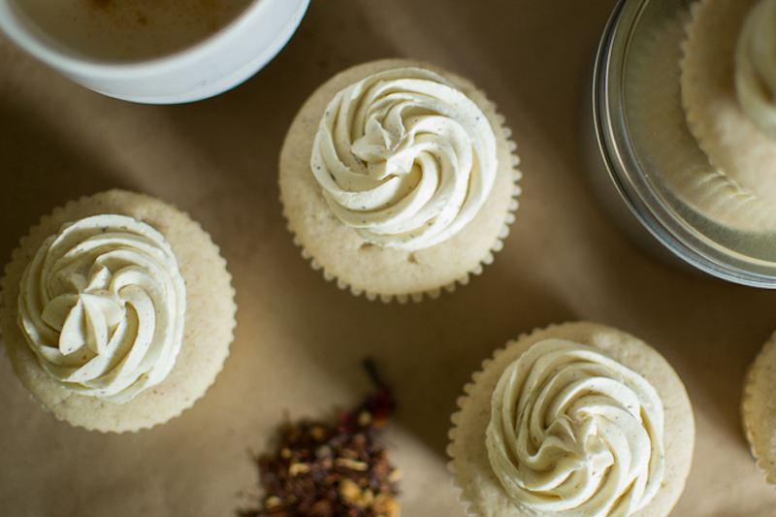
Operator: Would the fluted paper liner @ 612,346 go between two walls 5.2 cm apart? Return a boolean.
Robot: false
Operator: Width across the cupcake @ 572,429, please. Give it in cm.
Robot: ~6.7 cm
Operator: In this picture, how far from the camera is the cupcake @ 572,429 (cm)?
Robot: ~19.0 cm
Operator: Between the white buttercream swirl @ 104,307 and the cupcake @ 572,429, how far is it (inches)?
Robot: ~5.2 in
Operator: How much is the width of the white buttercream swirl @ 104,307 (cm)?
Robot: ~5.2 cm
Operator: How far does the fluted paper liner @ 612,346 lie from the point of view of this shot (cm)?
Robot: ~20.9 cm
